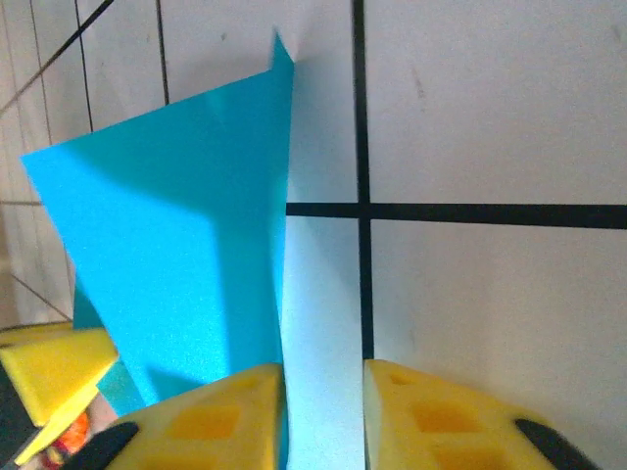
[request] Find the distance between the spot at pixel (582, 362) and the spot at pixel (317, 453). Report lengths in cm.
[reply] 8.6 centimeters.
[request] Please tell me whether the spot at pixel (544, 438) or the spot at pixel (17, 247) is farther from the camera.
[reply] The spot at pixel (17, 247).
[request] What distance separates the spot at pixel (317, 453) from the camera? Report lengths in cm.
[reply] 12.3 centimeters.
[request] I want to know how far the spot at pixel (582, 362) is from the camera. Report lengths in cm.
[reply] 6.8 centimeters.
